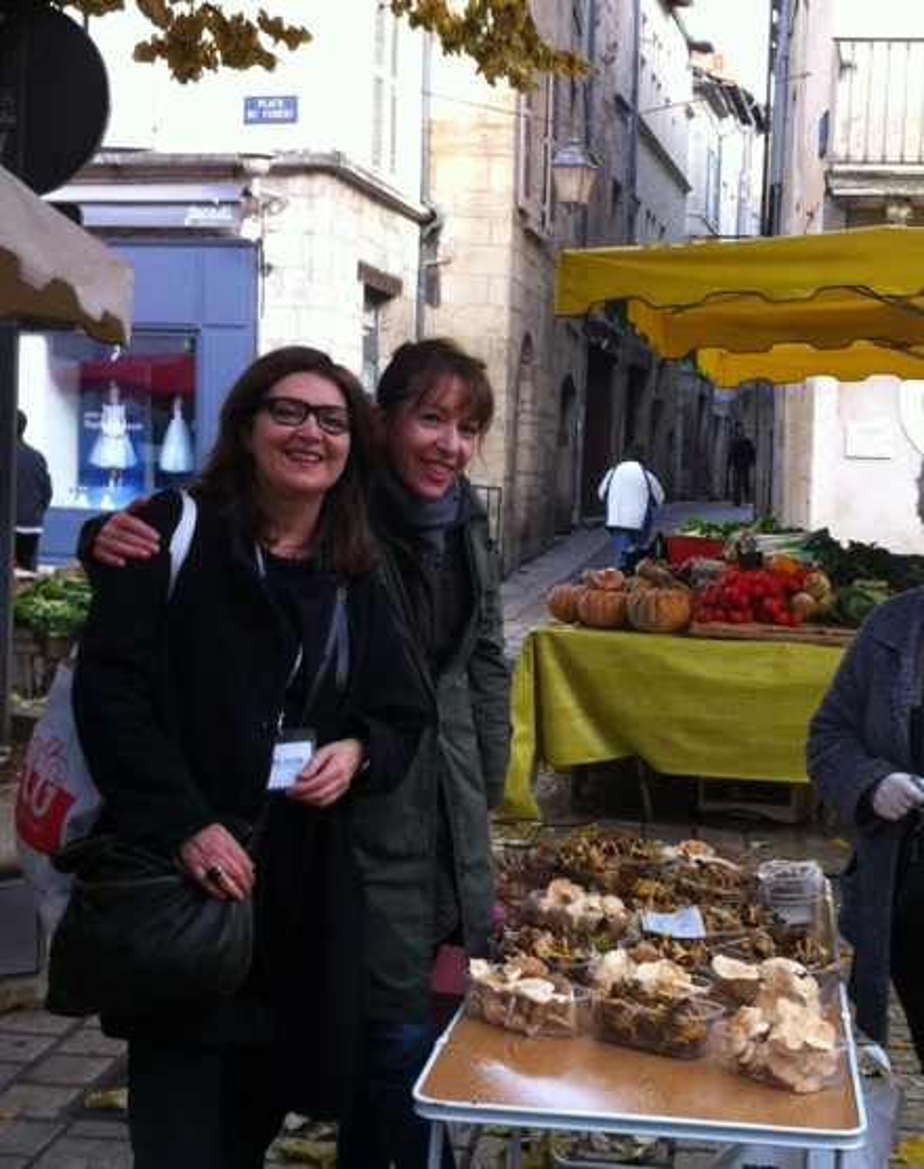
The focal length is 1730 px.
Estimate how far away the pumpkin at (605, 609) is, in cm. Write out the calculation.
Endpoints: (577, 609), (626, 609)
True span ~ 22.8 cm
Apparent span = 626 - 577 = 49 px
Distance = focal length * true span / apparent span = 1730 * 22.8 / 49 = 805.0 cm
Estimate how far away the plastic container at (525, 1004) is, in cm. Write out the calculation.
Endpoints: (467, 989), (585, 1019)
True span ~ 20.4 cm
Apparent span = sqrt((585 - 467)**2 + (1019 - 989)**2) = 122 px
Distance = focal length * true span / apparent span = 1730 * 20.4 / 122 = 289.3 cm
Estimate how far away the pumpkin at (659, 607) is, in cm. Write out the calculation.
Endpoints: (626, 610), (693, 610)
True span ~ 30.6 cm
Apparent span = 693 - 626 = 67 px
Distance = focal length * true span / apparent span = 1730 * 30.6 / 67 = 790.1 cm
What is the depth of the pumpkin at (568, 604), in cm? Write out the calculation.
Endpoints: (565, 583), (565, 624)
True span ~ 19.6 cm
Apparent span = 624 - 583 = 41 px
Distance = focal length * true span / apparent span = 1730 * 19.6 / 41 = 827.0 cm
